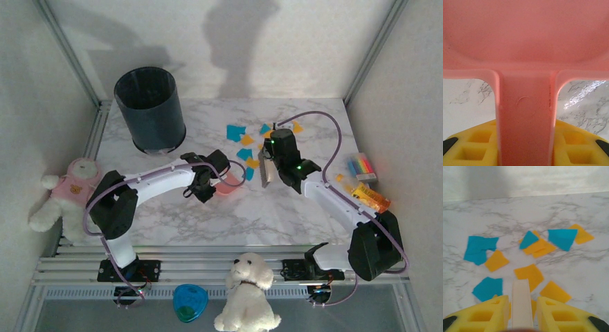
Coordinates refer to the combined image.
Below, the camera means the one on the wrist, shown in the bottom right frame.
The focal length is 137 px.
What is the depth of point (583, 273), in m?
0.31
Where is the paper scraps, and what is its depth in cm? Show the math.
Position in the image: (529, 274)
Endpoints: (521, 267), (538, 284)
Size in pixels = sqrt((538 - 521)^2 + (284 - 267)^2) = 24 px
Physical size: about 5.5 cm
Distance = focal length * physical size / size in pixels = 137 * 5.5 / 24 = 31.4 cm
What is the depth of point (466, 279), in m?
0.32
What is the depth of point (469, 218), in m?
0.43
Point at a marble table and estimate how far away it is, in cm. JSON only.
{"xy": [605, 269], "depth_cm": 30.7}
